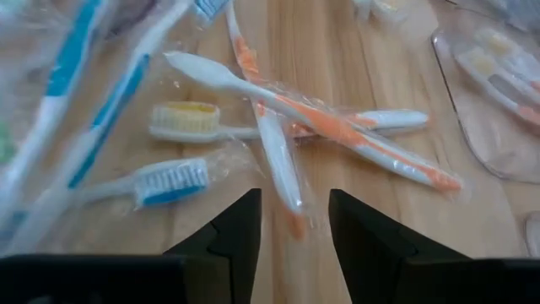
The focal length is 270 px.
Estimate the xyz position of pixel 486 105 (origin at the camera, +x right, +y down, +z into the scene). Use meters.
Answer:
(0.182, -0.041, 0.229)

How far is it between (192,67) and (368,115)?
0.106m

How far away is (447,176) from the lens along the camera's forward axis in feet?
0.568

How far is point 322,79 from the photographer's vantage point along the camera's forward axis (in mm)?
180

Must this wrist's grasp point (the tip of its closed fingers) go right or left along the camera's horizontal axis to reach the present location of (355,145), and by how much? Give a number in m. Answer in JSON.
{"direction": "right", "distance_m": 0.037}

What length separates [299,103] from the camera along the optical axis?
0.143m

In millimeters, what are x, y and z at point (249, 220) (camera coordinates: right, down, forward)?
(-6, 19, 78)

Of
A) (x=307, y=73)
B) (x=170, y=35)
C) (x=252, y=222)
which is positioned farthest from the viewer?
(x=307, y=73)

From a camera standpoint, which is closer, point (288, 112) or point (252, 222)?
point (252, 222)

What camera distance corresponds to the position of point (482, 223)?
17.2 centimetres

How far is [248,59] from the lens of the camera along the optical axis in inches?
6.46

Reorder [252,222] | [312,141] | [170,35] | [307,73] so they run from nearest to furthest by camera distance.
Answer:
1. [252,222]
2. [170,35]
3. [312,141]
4. [307,73]

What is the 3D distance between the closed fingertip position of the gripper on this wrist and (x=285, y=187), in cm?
1.8

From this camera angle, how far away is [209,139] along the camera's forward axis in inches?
5.09

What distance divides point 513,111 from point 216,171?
0.262m

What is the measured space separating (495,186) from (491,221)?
0.030 meters

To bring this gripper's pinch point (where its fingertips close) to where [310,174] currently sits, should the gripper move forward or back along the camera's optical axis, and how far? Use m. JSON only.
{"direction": "forward", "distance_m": 0.038}

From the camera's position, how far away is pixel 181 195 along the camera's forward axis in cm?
11.2

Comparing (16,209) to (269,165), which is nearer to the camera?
(16,209)

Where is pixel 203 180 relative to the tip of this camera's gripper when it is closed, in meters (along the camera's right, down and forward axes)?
(-0.039, -0.007, 0.008)

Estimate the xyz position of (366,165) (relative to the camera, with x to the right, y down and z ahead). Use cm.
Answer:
(5.7, 0.7, 16.2)

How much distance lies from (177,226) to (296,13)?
0.550 ft

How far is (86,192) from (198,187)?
4.2cm

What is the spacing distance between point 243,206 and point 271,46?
126 mm

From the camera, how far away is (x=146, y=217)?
0.370 ft

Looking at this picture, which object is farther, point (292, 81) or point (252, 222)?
point (292, 81)

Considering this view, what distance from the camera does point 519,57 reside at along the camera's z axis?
0.228 metres
